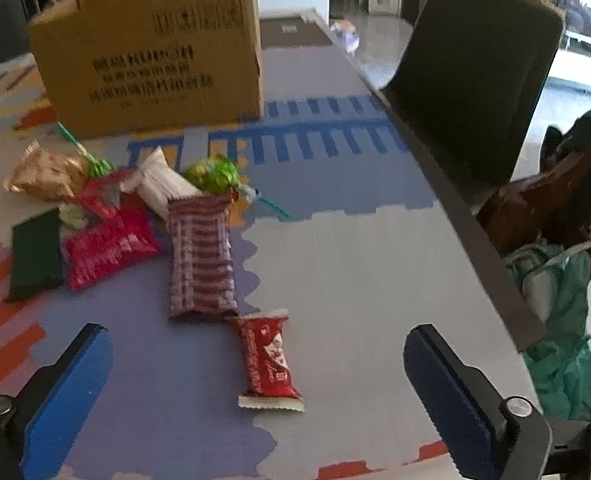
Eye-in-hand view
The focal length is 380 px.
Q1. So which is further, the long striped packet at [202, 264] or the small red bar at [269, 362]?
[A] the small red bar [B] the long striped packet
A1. B

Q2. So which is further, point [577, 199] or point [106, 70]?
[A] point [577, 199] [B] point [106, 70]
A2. A

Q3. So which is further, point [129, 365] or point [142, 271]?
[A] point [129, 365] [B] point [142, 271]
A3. B

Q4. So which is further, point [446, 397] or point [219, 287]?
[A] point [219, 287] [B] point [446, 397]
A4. A

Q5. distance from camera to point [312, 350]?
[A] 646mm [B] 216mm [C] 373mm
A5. B

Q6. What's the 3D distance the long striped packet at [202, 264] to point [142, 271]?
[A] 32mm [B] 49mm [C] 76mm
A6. B

